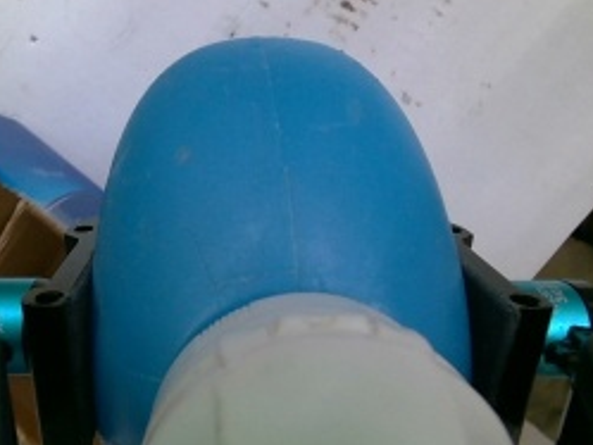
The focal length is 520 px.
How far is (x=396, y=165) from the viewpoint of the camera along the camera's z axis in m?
0.094

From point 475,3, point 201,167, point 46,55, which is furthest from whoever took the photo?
point 475,3

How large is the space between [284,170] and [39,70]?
364mm

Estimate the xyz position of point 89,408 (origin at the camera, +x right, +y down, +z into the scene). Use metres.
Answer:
(-0.036, 0.032, 0.084)

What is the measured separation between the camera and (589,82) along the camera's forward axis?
0.421 metres

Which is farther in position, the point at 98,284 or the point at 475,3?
the point at 475,3

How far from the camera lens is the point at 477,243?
422 millimetres

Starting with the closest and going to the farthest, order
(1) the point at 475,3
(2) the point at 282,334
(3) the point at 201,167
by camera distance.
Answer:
(2) the point at 282,334
(3) the point at 201,167
(1) the point at 475,3

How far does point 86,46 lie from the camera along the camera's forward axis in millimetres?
375

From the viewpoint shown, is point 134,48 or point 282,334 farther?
point 134,48

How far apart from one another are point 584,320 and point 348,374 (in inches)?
2.26

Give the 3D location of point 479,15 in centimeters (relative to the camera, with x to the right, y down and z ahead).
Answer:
(13.2, -15.2, 40.8)

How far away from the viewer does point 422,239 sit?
91mm

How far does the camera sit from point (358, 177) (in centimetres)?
8.8

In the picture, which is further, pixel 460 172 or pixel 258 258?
pixel 460 172

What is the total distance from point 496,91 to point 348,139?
36.1 centimetres

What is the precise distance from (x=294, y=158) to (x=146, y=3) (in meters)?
0.349

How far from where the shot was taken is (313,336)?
62mm

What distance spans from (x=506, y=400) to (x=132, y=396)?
6.2 centimetres

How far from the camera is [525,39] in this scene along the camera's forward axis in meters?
0.413

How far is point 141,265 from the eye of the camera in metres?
0.080

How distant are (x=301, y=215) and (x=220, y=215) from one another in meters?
0.013

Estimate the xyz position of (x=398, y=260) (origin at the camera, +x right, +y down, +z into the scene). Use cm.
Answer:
(1.6, 0.6, 8.6)
